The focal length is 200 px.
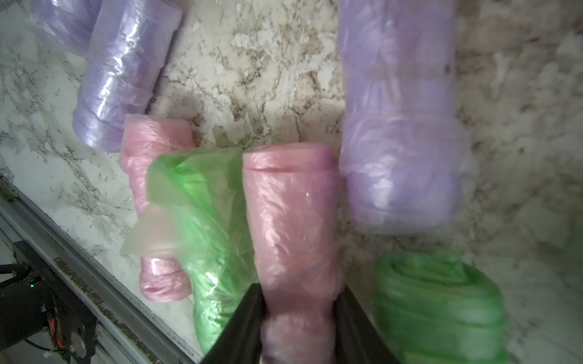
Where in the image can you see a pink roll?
[290, 214]

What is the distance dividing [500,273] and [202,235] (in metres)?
0.124

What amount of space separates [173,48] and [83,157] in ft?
0.526

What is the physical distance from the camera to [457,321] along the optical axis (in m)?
0.064

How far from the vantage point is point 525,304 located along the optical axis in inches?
3.08

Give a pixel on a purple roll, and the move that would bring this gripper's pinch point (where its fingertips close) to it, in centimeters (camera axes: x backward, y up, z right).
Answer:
[398, 125], offset (3.7, 6.5, 2.9)

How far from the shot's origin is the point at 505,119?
7.4cm

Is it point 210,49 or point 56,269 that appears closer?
point 210,49

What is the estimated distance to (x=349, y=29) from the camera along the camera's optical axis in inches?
2.62

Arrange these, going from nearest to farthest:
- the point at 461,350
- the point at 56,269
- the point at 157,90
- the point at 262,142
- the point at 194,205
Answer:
the point at 461,350, the point at 194,205, the point at 262,142, the point at 157,90, the point at 56,269

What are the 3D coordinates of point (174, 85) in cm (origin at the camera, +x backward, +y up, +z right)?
(-13.9, 6.1, -8.1)

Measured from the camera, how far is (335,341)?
7.6cm

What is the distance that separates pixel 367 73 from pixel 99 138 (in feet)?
0.546

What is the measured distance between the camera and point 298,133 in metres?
0.107

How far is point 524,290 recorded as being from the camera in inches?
3.06

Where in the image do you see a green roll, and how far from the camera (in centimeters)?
[208,220], 9.0 centimeters

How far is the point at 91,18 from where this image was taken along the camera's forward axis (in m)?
0.136

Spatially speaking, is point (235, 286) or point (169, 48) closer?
point (235, 286)

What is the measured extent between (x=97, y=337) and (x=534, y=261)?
382 mm

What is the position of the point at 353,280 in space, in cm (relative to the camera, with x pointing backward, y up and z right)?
(-10.3, -4.7, 3.1)
